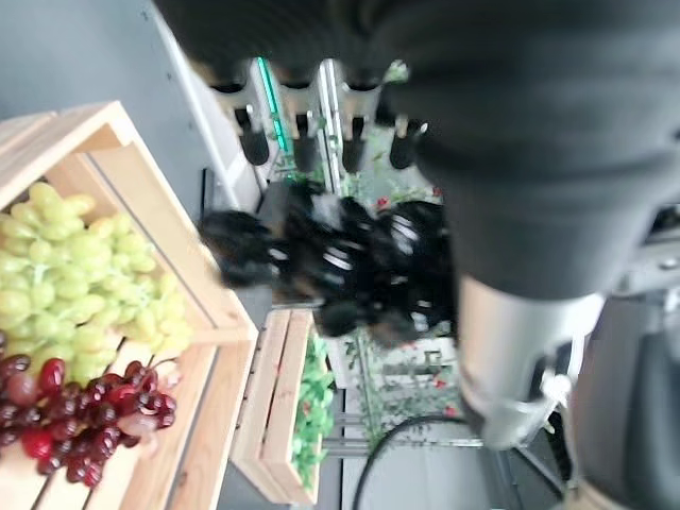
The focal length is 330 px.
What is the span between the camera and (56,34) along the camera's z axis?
15.89 inches

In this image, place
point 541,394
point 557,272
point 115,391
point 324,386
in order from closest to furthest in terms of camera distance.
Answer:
point 557,272, point 541,394, point 115,391, point 324,386

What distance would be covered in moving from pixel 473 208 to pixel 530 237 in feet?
0.038

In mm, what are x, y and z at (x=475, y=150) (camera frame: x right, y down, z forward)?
(22, -21, 59)

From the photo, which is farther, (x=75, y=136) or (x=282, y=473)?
(x=282, y=473)

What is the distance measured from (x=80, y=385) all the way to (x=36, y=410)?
1.92 inches

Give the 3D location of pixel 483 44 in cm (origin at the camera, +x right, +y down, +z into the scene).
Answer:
(1.9, -3.3, 4.8)

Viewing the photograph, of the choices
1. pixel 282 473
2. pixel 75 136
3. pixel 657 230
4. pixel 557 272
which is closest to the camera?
pixel 557 272

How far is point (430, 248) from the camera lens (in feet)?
0.456

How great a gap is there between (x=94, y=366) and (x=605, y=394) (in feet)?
1.455

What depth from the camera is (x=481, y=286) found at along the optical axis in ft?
0.254

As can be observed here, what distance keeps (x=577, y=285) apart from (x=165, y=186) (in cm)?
43.7

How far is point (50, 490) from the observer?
0.333 meters

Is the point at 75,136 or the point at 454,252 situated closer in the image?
the point at 454,252

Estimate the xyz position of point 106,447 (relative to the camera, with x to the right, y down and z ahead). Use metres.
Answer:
(-0.228, 0.167, 0.318)

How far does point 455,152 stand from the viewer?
0.062 meters

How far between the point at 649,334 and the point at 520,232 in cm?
12.7

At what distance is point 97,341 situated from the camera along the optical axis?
0.365 meters

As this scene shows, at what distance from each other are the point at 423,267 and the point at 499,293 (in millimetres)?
67

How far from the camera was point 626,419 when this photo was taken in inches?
5.64

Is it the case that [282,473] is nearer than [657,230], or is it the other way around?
[657,230]

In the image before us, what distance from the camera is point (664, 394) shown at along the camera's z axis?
0.142 metres

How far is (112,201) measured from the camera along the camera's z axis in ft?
1.324
